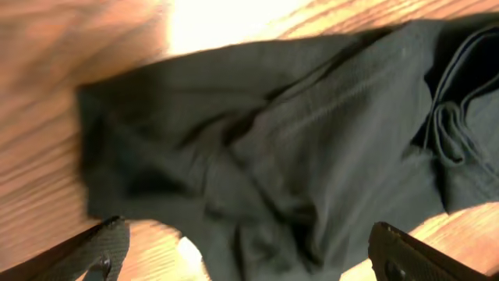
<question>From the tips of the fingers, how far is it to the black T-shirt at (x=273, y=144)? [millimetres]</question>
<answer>approximately 89 mm</answer>
